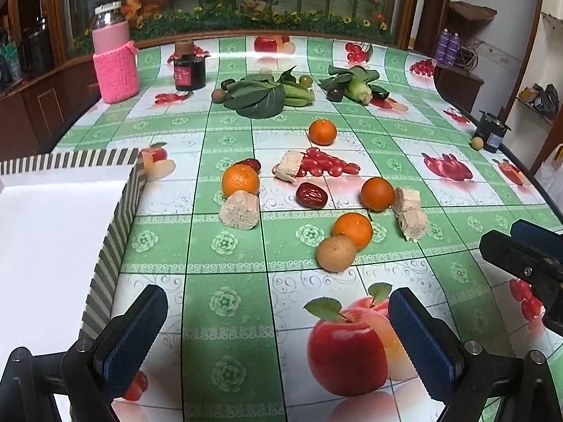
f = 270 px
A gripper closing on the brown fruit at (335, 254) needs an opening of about 0.029 metres.
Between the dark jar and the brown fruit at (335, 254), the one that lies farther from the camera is the dark jar.
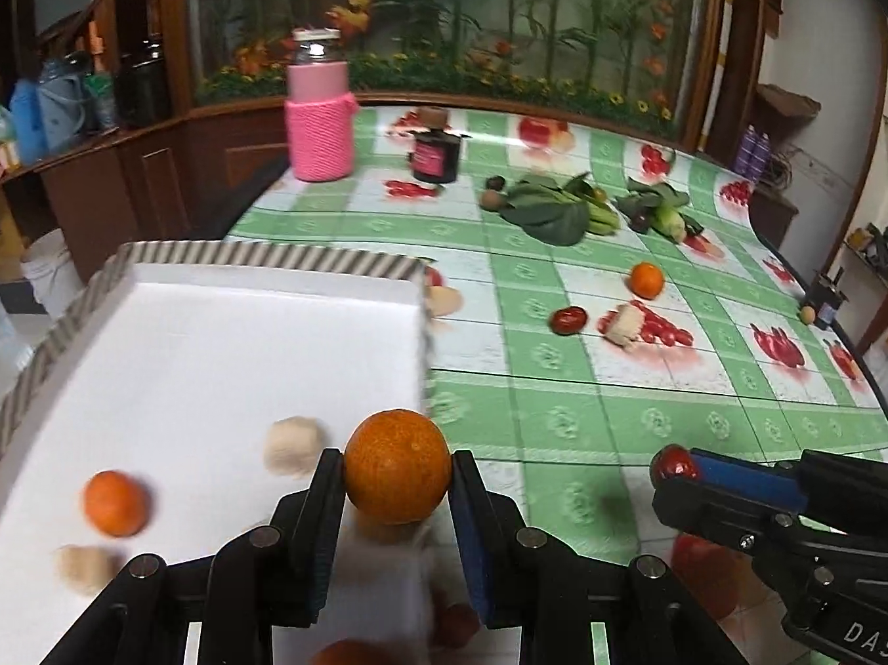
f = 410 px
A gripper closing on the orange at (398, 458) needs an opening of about 0.029 metres.
